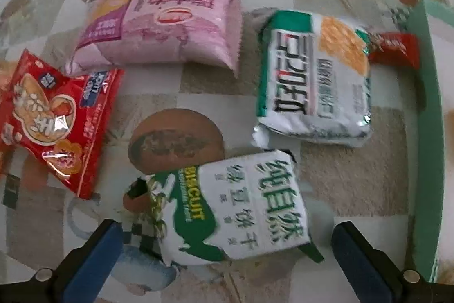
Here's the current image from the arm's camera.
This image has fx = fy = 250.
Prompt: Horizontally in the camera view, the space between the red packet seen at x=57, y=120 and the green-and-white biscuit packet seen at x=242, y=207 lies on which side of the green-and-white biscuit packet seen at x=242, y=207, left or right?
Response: left

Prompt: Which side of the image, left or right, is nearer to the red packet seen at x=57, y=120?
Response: left

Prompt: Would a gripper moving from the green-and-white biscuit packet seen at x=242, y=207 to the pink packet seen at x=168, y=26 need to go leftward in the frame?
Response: yes

